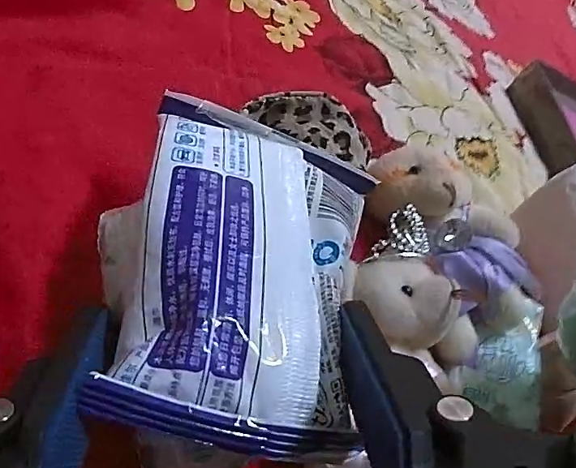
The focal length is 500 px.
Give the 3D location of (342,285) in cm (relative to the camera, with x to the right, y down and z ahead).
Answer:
(1.5, 1.4, 13.3)

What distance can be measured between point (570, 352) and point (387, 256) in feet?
0.248

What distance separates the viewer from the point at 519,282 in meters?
0.200

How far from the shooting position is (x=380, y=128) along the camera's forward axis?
265mm

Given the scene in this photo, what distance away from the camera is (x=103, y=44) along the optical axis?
20.4 cm

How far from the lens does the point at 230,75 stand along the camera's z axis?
0.233 m

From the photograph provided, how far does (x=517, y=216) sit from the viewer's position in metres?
0.268

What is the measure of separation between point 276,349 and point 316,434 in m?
0.021

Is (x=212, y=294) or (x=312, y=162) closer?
(x=212, y=294)

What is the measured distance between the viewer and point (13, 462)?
6.5cm

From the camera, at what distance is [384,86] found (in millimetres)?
290

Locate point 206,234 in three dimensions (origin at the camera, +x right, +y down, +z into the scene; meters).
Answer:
(-0.019, 0.000, 0.116)

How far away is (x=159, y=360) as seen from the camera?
9.9 centimetres

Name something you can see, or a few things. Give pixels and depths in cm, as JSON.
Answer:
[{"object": "blue-and-white tissue pack", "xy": [234, 266], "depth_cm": 11.4}]

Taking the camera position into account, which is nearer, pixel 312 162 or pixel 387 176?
pixel 312 162

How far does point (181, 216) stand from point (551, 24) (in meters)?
0.682

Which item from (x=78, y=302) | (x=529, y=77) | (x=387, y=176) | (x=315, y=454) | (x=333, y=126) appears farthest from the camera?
(x=529, y=77)
